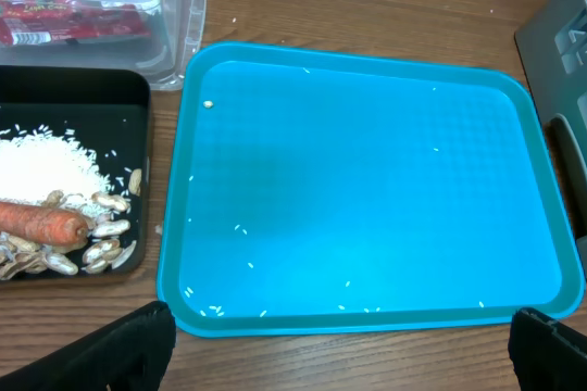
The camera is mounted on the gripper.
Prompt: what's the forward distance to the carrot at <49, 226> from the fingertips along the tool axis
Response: Approx. 15.3 centimeters.

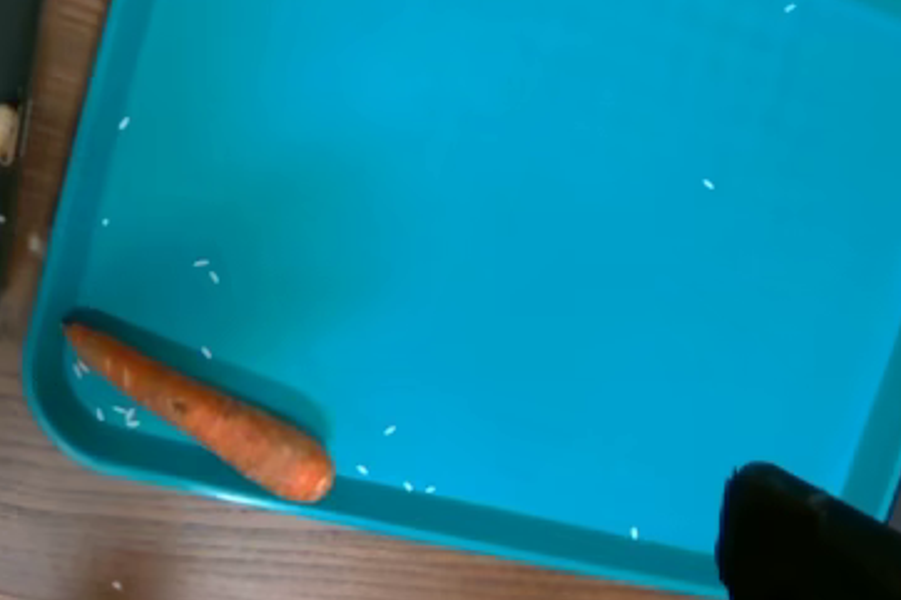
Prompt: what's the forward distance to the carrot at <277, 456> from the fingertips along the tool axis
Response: Approx. 18.2 centimeters.

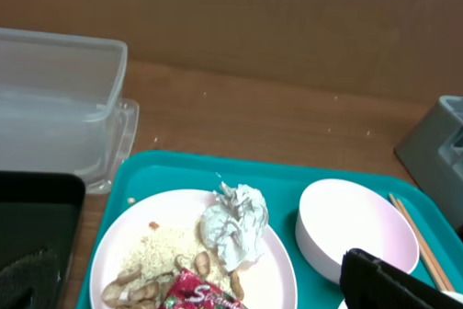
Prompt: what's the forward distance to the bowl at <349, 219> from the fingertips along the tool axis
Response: Approx. 21.2 centimeters.

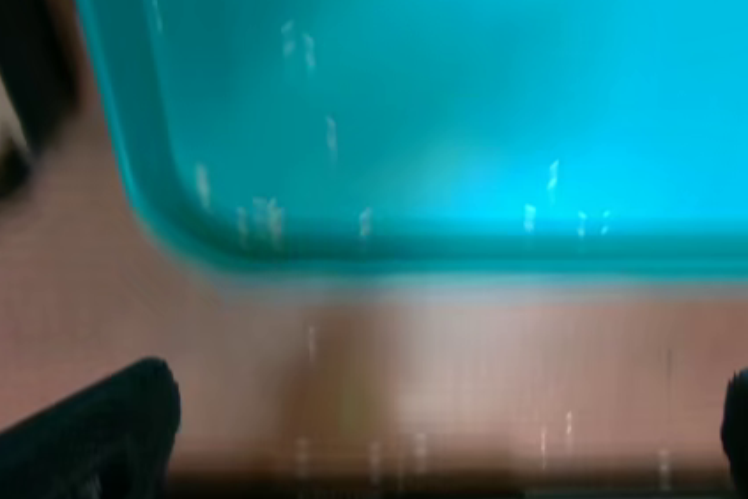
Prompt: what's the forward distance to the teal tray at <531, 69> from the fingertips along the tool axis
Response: Approx. 14.0 centimeters.

